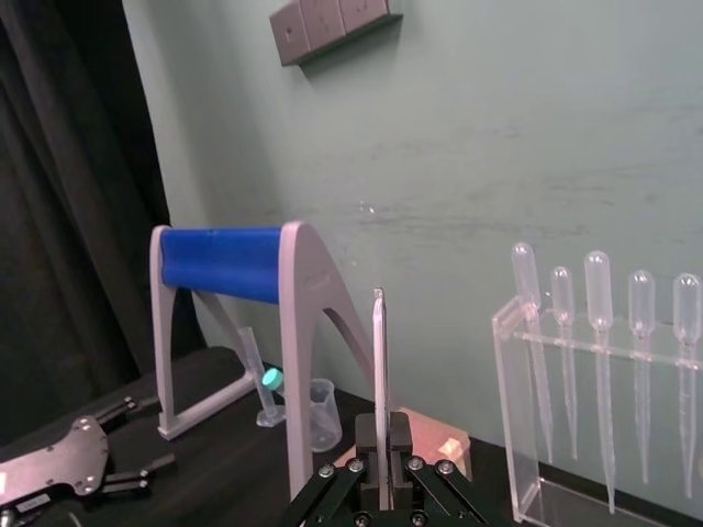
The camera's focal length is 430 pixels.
**Question:** Compared with point x=539, y=186, is point x=136, y=192 closer to the camera? Yes or no?
**Answer:** No

**Question:** Nearer to camera: point x=267, y=224, or point x=561, y=18? Answer in a sentence.
**Answer:** Point x=561, y=18 is in front.

**Question:** Who is nearer to the camera, point x=503, y=68 or point x=226, y=59? Tell me briefly.
**Answer:** point x=503, y=68

**Question:** So how far away from us is point x=67, y=236 in this picture (metres)? Tell me briefly.
**Answer:** Somewhere near 0.924 m.

**Question:** How far apart, point to point, are point x=267, y=224 and point x=503, y=68 (metres)? Tell me briefly.
**Answer:** 0.683 m or so.

**Question:** Measure point x=539, y=186 to point x=561, y=18, straight line. (Unit: metres) Answer in a sentence.
**Answer:** The distance is about 0.201 m.

